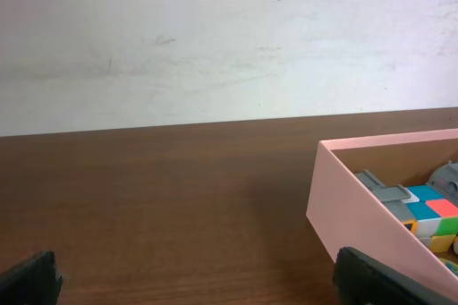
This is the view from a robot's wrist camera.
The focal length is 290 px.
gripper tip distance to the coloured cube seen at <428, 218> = 10.9 in
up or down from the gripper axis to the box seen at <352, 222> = down
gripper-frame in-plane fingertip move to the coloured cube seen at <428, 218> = right by 8.5 in, down by 3.7 in
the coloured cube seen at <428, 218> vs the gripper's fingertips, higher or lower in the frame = higher
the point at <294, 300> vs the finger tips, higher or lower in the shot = lower
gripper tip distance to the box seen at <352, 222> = 8.5 in
